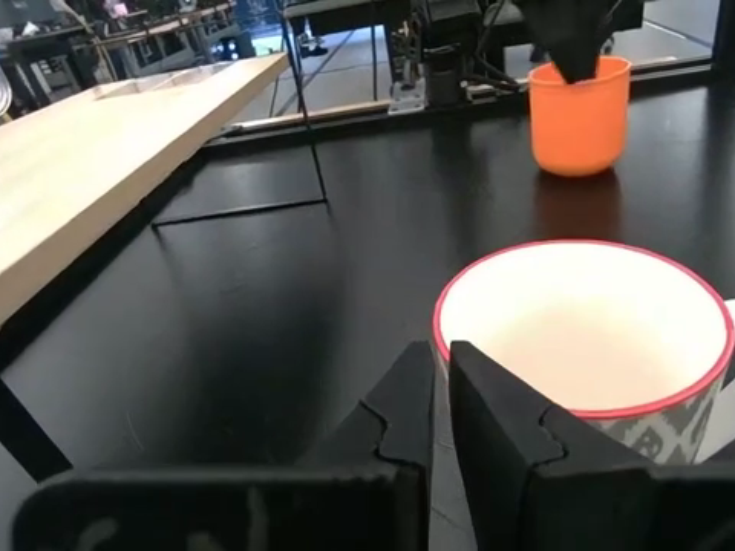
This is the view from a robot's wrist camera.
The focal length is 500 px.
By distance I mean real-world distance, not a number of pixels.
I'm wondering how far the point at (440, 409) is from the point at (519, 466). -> 0.194 metres
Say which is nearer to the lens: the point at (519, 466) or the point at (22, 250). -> The point at (519, 466)
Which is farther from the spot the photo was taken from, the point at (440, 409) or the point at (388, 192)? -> The point at (388, 192)
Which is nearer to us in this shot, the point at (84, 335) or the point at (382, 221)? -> The point at (84, 335)
